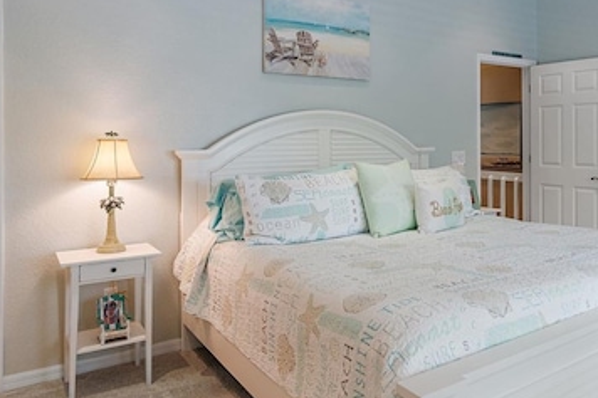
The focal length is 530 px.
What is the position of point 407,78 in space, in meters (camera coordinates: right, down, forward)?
(0.86, -0.96, 4.07)

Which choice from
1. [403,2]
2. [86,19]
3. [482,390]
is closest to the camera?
[482,390]

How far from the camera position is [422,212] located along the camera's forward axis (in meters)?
2.98

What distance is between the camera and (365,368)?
1618mm

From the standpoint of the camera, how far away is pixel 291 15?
3.44 meters

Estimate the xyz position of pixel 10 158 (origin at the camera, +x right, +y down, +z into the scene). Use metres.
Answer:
(-1.41, -0.22, 2.81)

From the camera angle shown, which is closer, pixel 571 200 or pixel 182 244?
pixel 182 244

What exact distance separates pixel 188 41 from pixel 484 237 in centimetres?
202

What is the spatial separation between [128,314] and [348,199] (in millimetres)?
1381

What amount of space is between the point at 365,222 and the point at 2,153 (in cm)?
185

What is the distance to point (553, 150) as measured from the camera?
189 inches

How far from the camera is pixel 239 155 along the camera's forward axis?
131 inches

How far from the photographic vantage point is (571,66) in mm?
4574

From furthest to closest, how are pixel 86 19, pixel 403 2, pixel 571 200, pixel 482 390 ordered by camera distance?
pixel 571 200
pixel 403 2
pixel 86 19
pixel 482 390

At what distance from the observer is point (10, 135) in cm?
279

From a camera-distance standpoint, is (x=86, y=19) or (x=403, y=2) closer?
(x=86, y=19)

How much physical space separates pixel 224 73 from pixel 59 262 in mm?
1371

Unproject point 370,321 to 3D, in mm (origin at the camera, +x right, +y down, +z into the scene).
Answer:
(224, 367, 1667)

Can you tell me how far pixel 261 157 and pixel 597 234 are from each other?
77.7 inches

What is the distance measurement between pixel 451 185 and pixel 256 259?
1326 mm

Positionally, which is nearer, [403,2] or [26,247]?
[26,247]

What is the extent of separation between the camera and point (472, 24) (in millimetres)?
4397

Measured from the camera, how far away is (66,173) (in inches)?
116
